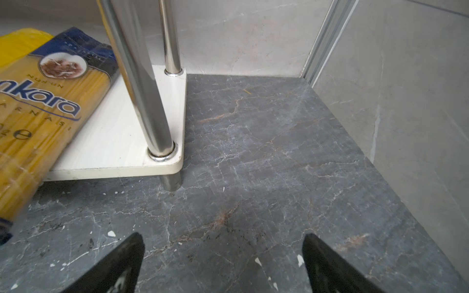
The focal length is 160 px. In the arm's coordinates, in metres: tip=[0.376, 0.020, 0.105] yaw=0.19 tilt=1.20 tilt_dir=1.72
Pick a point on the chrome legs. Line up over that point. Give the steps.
Chrome legs: pixel (142, 88)
Where the gripper would land: (213, 268)
Gap right in the picture ≈ -0.058 m
Gap up in the picture ≈ 0.078 m
Picture right, in the arm's axes = (cos(yaw), sin(yaw)) = (cos(0.19), sin(0.19)) = (0.982, 0.189)
Picture up, in the arm's axes = (-sin(yaw), cos(yaw)) = (-0.189, 0.982)
Move = gap right × picture right + gap up × picture up = -0.058 × (0.982, 0.189) + 0.078 × (-0.189, 0.982) = (-0.072, 0.066) m
Goal = tip + move = (0.376, 0.020) + (-0.072, 0.066) = (0.304, 0.086) m
Length of the move = √((-0.072)² + 0.066²) = 0.098 m
Lined up before moving (within 0.02 m)? 0.098 ≥ 0.02, so no
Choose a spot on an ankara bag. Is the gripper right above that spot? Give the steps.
Ankara bag: pixel (43, 106)
Where the gripper would land: (213, 268)
Gap right in the picture ≈ -0.169 m
Gap up in the picture ≈ 0.107 m
Picture right, in the arm's axes = (cos(yaw), sin(yaw)) = (cos(0.19), sin(0.19)) = (0.982, 0.189)
Picture up, in the arm's axes = (-sin(yaw), cos(yaw)) = (-0.189, 0.982)
Move = gap right × picture right + gap up × picture up = -0.169 × (0.982, 0.189) + 0.107 × (-0.189, 0.982) = (-0.186, 0.073) m
Goal = tip + move = (0.376, 0.020) + (-0.186, 0.073) = (0.190, 0.093) m
Length of the move = √((-0.186)² + 0.073²) = 0.200 m
Lined up (within 0.02 m)? 0.200 ≥ 0.02, so no
